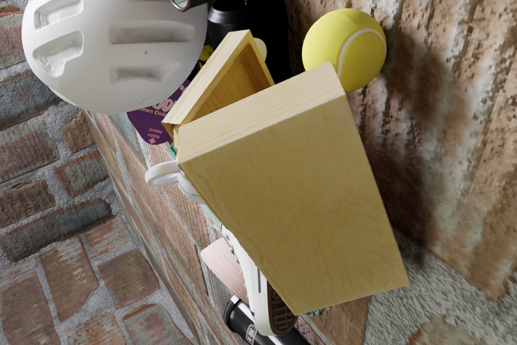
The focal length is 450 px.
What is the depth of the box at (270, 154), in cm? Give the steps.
Edge pixels: (231, 32), (324, 307)
Physical size ≈ 27.3 cm
Size in the image = sqrt((324 - 231)^2 + (307 - 32)^2) = 290 px
Depth = focal length * physical size / size in the image = 450 * 27.3 / 290 = 42.4 cm
